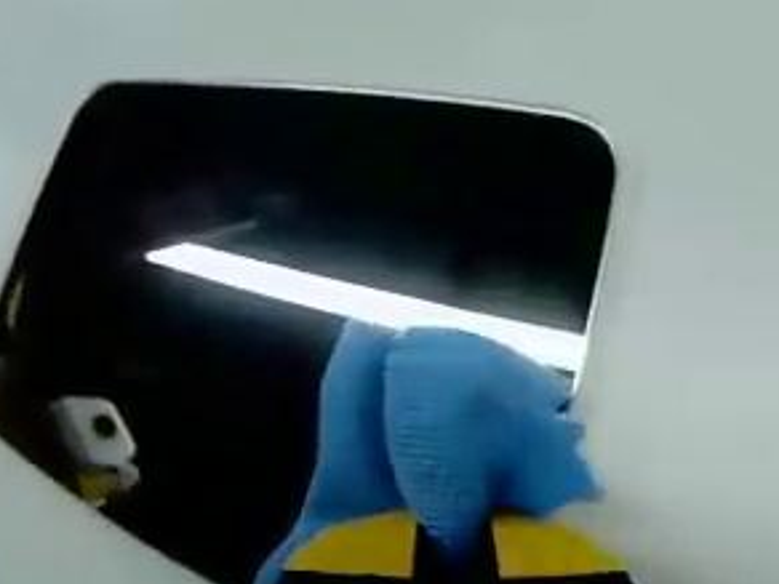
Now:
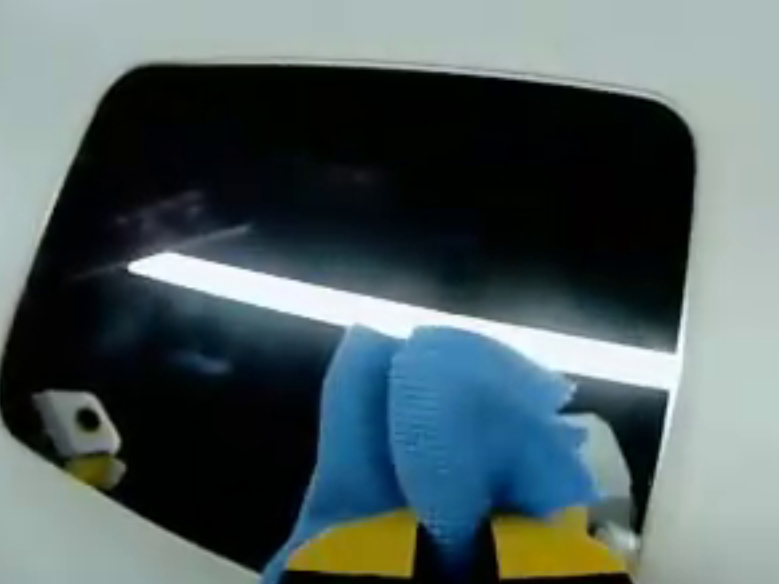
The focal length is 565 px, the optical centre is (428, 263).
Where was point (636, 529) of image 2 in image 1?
hidden
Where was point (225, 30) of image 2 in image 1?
[191, 47]
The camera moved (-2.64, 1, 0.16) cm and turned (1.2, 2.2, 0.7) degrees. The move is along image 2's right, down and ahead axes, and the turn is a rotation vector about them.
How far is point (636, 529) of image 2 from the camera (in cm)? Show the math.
Match in image 1: hidden, so can't triangulate
Depth by eye ~ 11.9 cm
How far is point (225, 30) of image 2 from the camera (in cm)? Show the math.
Match in image 1: (191, 47)
Lens distortion: too large to triangulate
Depth by eye ~ 20.9 cm
